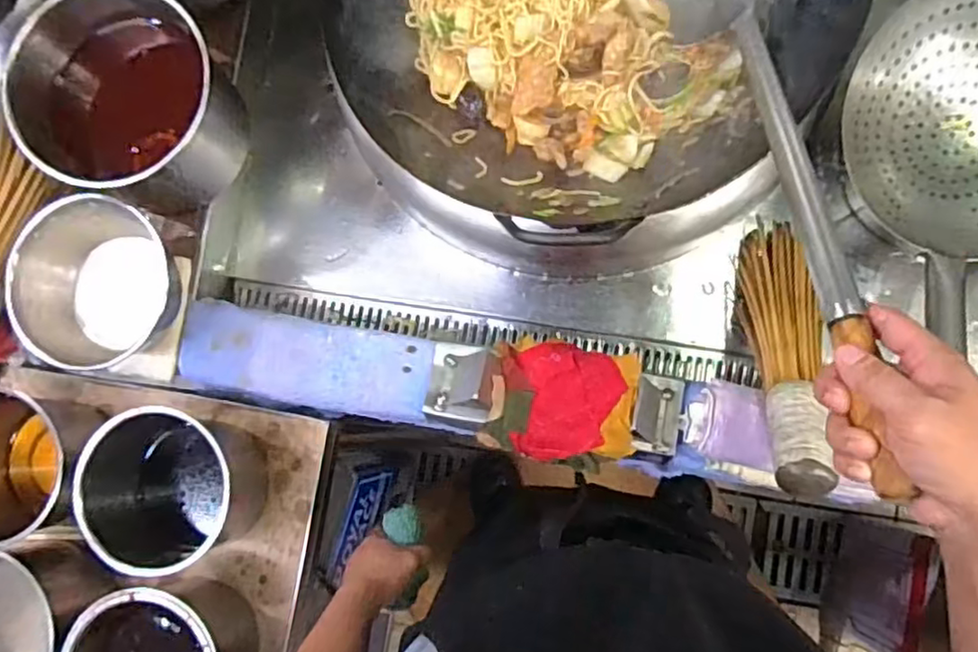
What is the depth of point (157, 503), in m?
0.63
